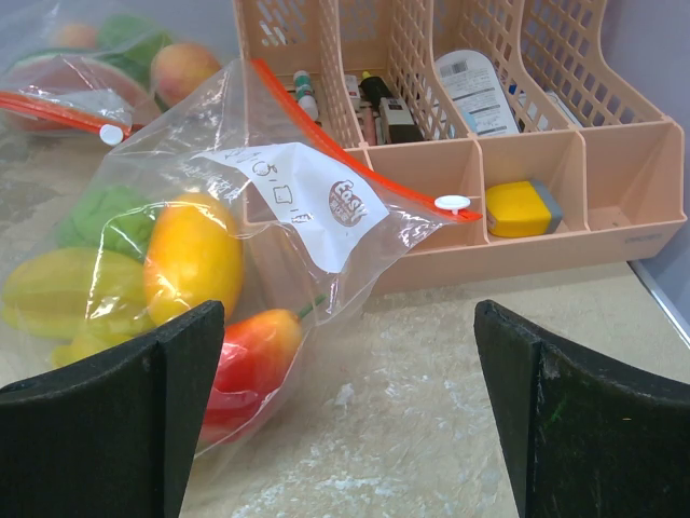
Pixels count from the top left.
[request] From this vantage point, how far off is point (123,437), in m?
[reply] 0.085 m
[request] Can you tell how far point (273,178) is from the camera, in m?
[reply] 0.218 m
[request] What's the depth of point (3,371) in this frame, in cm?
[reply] 27.7 cm
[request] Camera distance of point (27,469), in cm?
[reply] 6.1 cm
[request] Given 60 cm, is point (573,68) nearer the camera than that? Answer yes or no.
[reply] yes
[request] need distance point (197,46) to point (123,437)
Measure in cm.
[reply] 44.3 cm
